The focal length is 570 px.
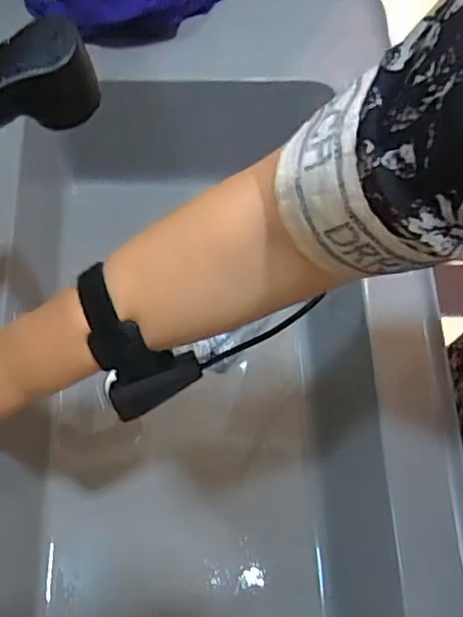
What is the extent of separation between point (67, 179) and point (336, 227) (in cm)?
51.9

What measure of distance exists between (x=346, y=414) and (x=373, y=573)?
171mm

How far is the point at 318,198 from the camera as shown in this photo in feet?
0.986

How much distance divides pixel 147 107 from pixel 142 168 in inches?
3.02

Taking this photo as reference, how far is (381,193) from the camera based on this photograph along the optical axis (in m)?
0.275

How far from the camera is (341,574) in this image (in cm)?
51.5

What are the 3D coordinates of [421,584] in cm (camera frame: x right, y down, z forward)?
(14.7, 21.7, 43.0)

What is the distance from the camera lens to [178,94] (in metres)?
0.693

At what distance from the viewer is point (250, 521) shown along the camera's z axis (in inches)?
22.20

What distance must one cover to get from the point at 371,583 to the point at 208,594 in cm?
15.2

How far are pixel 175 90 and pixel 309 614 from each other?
22.24 inches

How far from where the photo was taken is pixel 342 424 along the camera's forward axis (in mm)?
604

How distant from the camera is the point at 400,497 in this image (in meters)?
0.476

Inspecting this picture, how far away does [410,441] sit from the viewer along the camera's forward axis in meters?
0.498

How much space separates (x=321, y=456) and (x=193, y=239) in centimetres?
34.0

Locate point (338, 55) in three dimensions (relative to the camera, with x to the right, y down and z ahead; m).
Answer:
(0.107, -0.254, 0.709)

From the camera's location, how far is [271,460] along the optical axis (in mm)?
593

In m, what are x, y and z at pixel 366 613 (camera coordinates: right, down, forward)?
(0.116, 0.264, 0.465)
